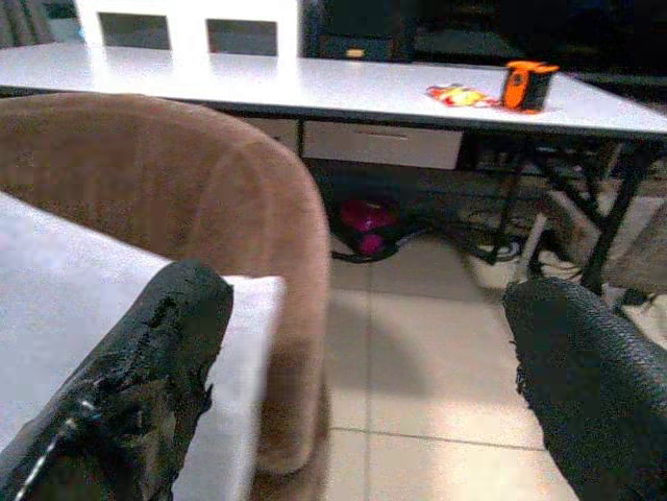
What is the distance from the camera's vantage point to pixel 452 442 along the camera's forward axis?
3.186 feet

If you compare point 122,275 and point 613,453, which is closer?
point 613,453

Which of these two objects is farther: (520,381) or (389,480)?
(389,480)

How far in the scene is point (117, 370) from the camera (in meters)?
0.061

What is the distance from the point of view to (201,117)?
692 mm

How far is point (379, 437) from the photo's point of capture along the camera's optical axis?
975 millimetres

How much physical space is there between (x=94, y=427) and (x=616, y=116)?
99.7 centimetres

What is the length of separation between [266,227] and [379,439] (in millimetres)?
670

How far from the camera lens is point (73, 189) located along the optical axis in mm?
682

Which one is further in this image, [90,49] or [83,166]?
[90,49]

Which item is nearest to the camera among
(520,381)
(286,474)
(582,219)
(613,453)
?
(613,453)

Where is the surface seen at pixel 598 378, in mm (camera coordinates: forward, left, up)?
(70, -44, -22)

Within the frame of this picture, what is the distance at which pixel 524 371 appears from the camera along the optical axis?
0.096 metres

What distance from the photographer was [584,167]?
0.932 meters

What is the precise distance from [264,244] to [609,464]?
18.20 inches

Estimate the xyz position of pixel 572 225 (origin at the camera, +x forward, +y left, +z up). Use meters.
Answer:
(1.056, -0.603, 0.053)

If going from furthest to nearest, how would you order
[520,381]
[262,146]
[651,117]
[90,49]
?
[90,49] → [651,117] → [262,146] → [520,381]

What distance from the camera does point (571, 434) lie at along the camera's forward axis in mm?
78

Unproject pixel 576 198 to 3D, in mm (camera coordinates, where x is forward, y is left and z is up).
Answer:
(1015, -590, 116)

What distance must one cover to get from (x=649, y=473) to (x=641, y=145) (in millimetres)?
932

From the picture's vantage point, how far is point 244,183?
0.591m

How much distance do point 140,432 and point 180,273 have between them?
3.1cm
